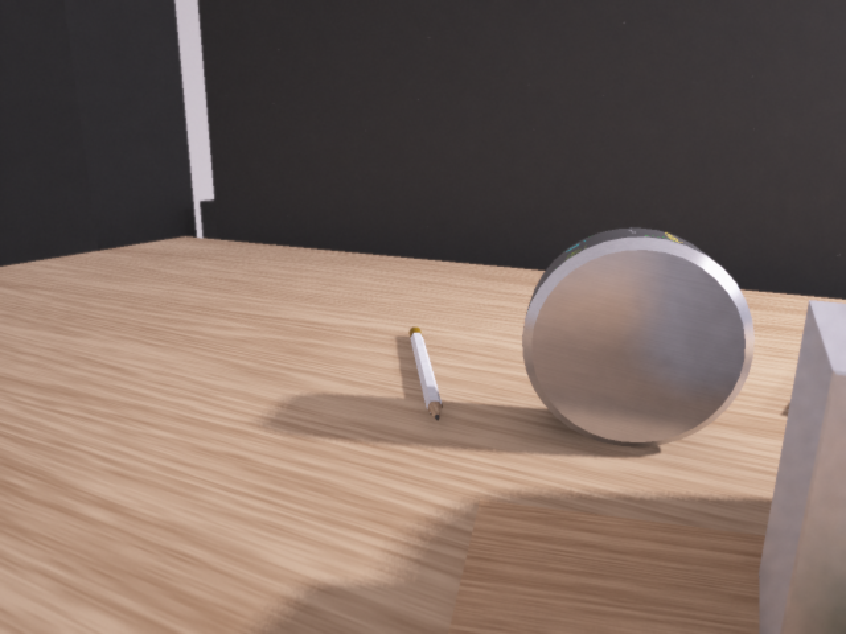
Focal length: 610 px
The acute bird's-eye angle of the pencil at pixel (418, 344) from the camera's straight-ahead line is 5°.
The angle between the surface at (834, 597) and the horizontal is 90°.
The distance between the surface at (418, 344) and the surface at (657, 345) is 15 cm.
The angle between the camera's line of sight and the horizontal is 16°.
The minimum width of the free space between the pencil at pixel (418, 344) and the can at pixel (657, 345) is 4 cm.
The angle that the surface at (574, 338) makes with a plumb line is 0°.
